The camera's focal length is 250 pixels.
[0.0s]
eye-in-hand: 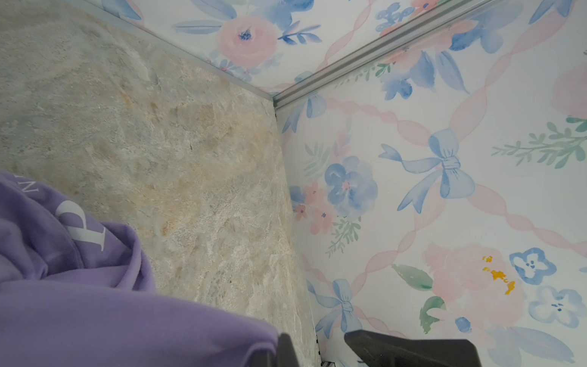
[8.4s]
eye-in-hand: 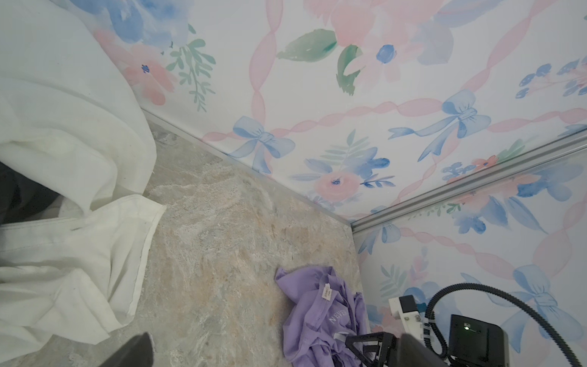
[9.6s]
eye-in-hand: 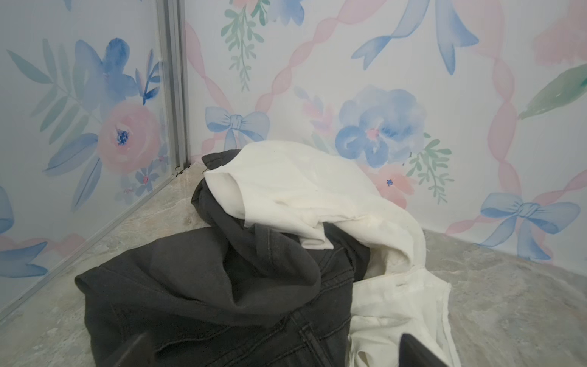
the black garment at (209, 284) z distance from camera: 21.2 cm.
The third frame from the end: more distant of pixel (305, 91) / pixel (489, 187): Pixel (305, 91).
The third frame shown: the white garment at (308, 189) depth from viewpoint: 32.2 cm.
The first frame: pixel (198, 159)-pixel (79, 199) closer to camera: Pixel (79, 199).
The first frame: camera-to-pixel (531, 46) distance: 52.7 cm.
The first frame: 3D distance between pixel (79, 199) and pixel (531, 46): 77.3 cm.
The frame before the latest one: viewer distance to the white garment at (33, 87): 22.5 cm.
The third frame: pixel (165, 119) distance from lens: 51.9 cm.
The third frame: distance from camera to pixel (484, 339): 33.3 cm.
